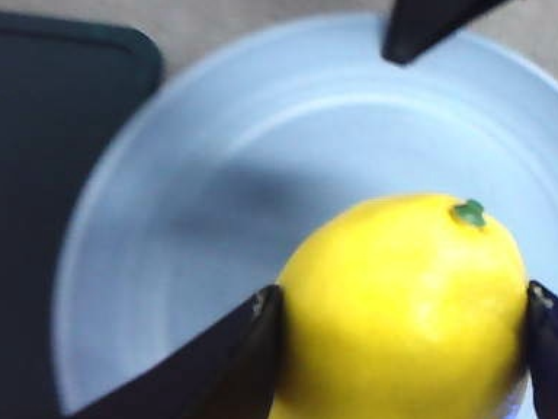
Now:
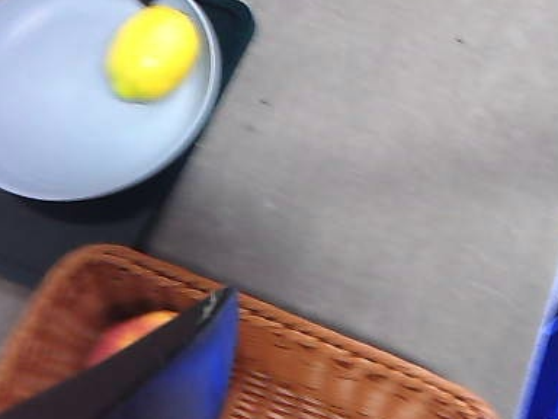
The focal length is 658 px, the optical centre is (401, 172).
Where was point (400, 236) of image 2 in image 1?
hidden
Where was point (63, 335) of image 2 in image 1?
out of view
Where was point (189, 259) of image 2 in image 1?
hidden
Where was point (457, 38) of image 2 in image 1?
hidden
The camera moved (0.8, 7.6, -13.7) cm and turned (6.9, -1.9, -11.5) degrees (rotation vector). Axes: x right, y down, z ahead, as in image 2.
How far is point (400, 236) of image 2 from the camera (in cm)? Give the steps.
In image 1: hidden, so can't triangulate
Estimated depth ~ 47.7 cm
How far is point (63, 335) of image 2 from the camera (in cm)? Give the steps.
In image 1: out of view, so can't triangulate
Estimated depth ~ 41.4 cm
